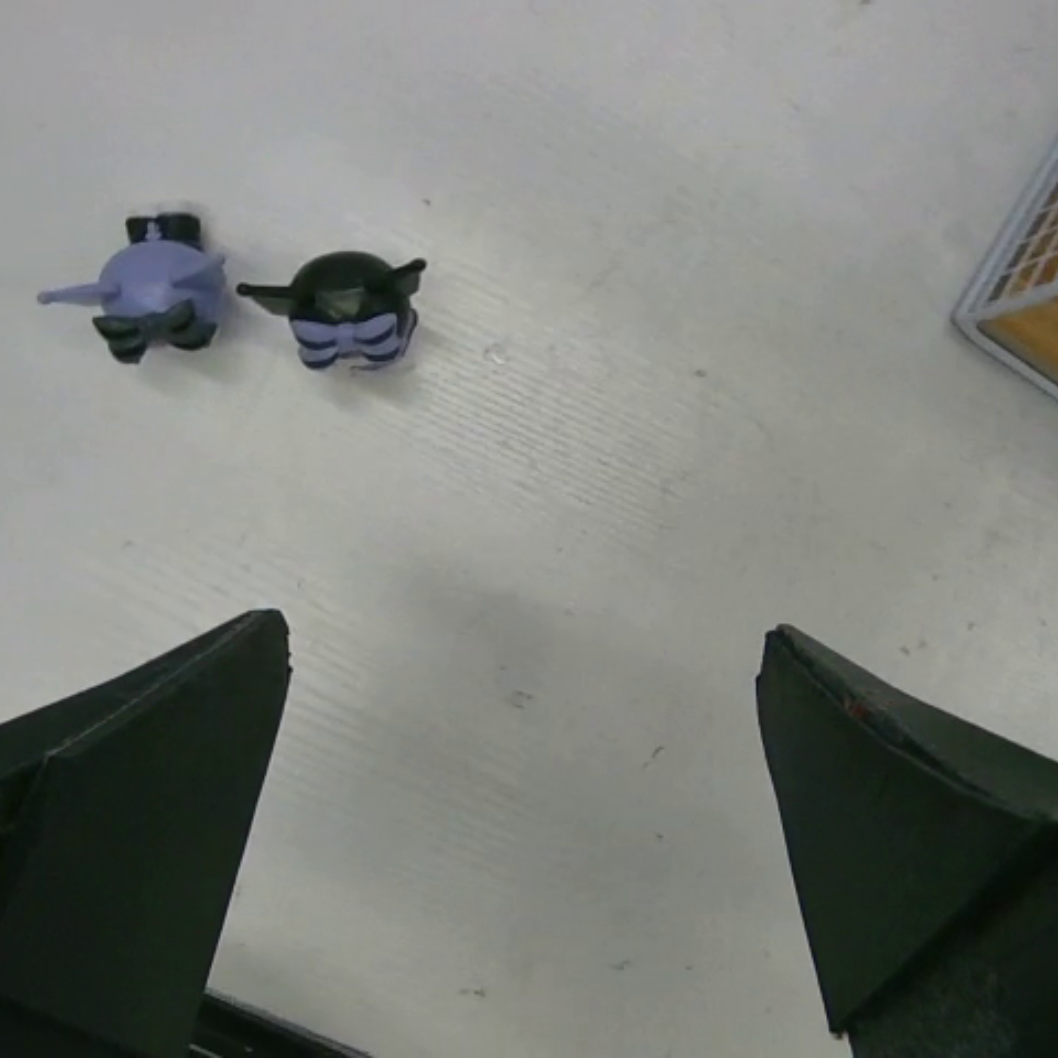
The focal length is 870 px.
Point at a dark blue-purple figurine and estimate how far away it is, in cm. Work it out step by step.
Location: (159, 287)
Edges: (115, 256), (193, 349)
Apparent size = √((193 - 115)² + (349 - 256)²) = 121 px
Actual size ≈ 3.6 cm
Distance = focal length · actual size / apparent size = 870 · 3.6 / 121 = 25.9 cm
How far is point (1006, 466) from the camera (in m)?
0.316
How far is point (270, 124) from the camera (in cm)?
28.8
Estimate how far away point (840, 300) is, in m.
0.308
